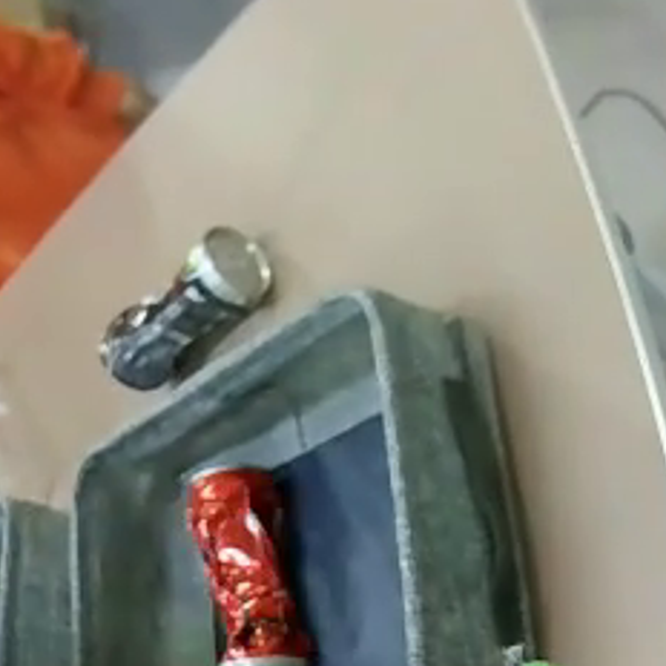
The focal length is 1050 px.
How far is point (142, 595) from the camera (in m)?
0.678
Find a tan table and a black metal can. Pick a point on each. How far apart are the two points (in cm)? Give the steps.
Tan table: pixel (414, 67), depth: about 58.2 cm
Black metal can: pixel (188, 314), depth: about 67.3 cm
Offset in the image plane: about 19.3 cm
Depth offset = 67.3 - 58.2 = 9.1 cm
Total distance = sqrt(offset in the image plane^2 + depth offset^2) = sqrt(19.3^2 + 9.1^2) = 21.3 cm
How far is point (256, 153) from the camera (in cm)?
70.5
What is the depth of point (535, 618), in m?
0.463
